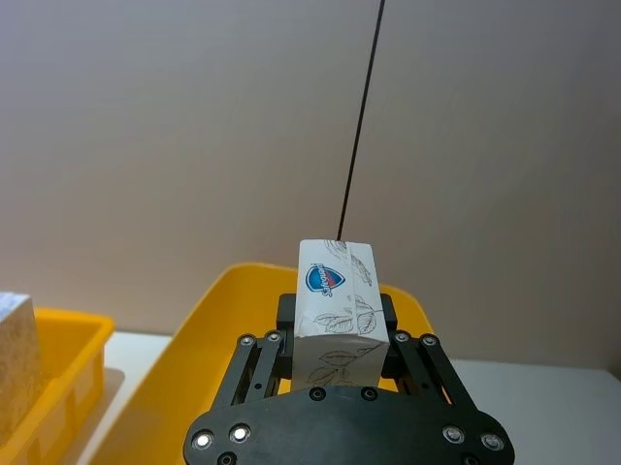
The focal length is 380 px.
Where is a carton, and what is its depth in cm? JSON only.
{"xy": [337, 301], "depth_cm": 14.9}
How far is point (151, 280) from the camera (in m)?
0.44
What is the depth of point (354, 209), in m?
0.43
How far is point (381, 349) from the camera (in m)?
0.14
